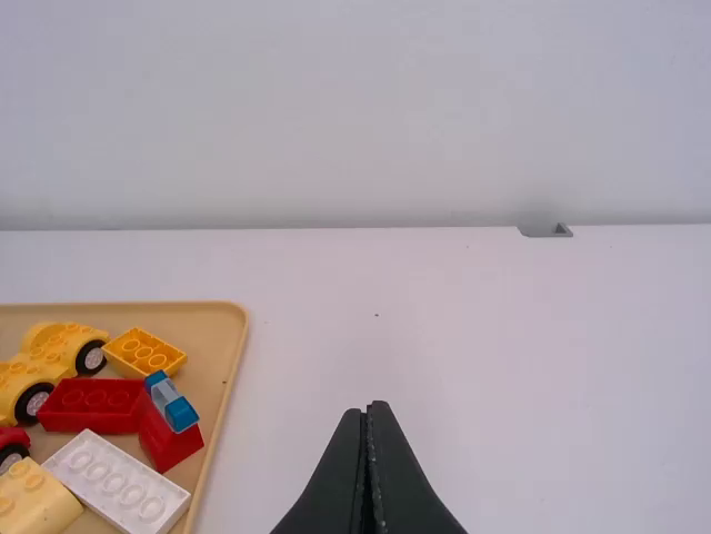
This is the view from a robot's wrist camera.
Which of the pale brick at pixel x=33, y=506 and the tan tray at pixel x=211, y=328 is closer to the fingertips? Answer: pale brick
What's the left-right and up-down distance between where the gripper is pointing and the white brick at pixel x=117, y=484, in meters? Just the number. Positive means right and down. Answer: (-0.147, 0.152)
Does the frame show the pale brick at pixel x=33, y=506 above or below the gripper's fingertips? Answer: Below.
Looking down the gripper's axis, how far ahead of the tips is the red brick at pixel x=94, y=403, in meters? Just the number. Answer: 0.157
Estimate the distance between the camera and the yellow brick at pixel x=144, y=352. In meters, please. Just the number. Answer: 0.339
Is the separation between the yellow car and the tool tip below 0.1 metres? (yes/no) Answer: No.
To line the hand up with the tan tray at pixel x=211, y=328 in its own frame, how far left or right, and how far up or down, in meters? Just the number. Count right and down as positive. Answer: (-0.139, 0.146)
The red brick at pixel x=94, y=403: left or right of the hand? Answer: left
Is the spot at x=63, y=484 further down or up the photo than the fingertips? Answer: Down.
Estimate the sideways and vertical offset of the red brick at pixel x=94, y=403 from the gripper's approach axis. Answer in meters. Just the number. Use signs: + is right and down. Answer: (-0.188, 0.140)
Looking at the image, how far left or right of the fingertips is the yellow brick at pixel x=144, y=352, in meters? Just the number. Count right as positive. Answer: -0.173
